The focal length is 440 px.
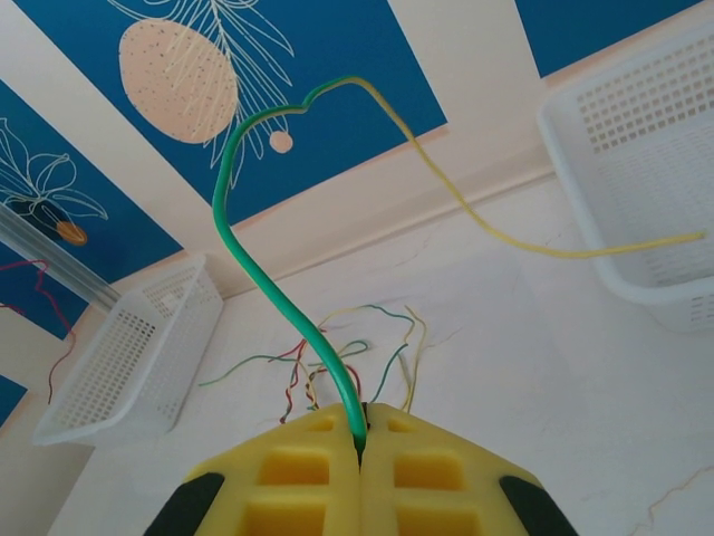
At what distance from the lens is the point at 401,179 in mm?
670

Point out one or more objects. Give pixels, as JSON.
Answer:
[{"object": "green cable", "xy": [219, 201]}]

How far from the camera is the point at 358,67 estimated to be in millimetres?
560

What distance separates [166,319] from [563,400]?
80.9 cm

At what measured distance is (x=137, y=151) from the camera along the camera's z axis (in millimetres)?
694

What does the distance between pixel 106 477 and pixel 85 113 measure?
1.877 feet

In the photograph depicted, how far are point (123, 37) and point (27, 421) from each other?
671 mm

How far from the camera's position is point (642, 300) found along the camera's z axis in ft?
1.01

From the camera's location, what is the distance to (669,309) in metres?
0.34

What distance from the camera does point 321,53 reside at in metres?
0.55

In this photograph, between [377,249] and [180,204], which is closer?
[377,249]

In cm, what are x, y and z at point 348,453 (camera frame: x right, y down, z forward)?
(-0.1, 3.0, 7.0)

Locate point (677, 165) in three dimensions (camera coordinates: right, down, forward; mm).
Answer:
(364, -115, 488)

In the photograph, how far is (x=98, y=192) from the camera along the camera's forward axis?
767mm

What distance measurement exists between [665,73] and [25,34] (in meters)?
0.81

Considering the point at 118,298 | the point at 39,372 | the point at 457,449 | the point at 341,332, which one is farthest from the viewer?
the point at 118,298

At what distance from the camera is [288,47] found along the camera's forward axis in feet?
1.81

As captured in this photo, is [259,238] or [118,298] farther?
[118,298]
